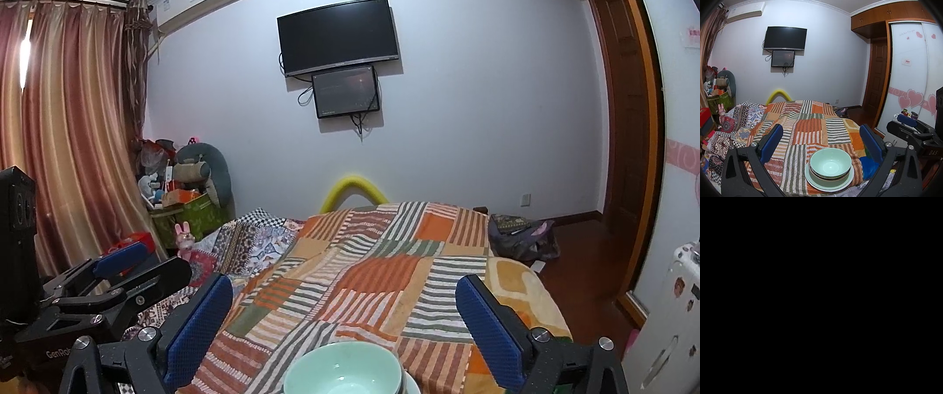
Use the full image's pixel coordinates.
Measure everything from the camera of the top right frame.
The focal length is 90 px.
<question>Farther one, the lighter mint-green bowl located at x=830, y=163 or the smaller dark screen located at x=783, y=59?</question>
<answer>Probably the smaller dark screen.</answer>
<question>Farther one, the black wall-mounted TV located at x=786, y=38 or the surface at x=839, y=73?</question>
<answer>Probably the surface at x=839, y=73.</answer>
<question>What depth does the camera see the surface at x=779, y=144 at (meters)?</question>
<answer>Close to 0.421 meters.</answer>
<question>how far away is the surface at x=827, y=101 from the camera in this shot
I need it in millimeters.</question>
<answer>About 2094 millimeters.</answer>
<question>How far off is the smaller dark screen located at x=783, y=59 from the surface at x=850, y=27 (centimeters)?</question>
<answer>Around 176.2 centimeters, point to point.</answer>
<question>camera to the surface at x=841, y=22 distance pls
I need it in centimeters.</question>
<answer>It's roughly 159.6 centimeters from the lens.</answer>
